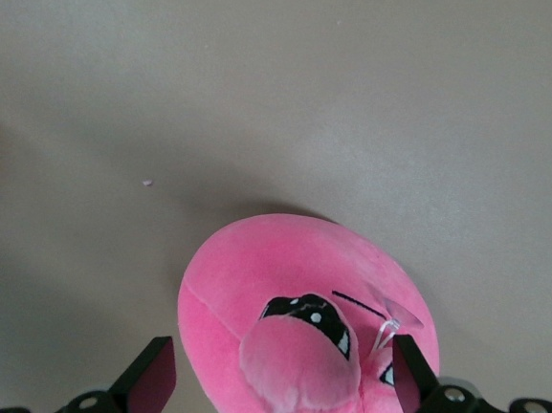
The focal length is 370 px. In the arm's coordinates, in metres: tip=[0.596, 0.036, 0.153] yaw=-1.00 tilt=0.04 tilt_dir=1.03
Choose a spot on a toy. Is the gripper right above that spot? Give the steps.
Toy: pixel (294, 306)
Going straight down, the gripper lands at: (284, 342)
Offset right in the picture ≈ 0.005 m
Offset up in the picture ≈ 0.019 m
Picture right, in the arm's axes = (cos(yaw), sin(yaw)) = (cos(-1.00), sin(-1.00)) = (0.540, -0.841)
Picture up, in the arm's axes = (-sin(yaw), cos(yaw)) = (0.841, 0.540)
Move = offset right × picture right + offset up × picture up = 0.005 × (0.540, -0.841) + 0.019 × (0.841, 0.540) = (0.019, 0.006) m
Goal = tip + move = (0.596, 0.036) + (0.019, 0.006) = (0.615, 0.042) m
Length of the move = √(0.019² + 0.006²) = 0.01992 m
Lined up (within 0.02 m)? 0.01992 < 0.02, so yes
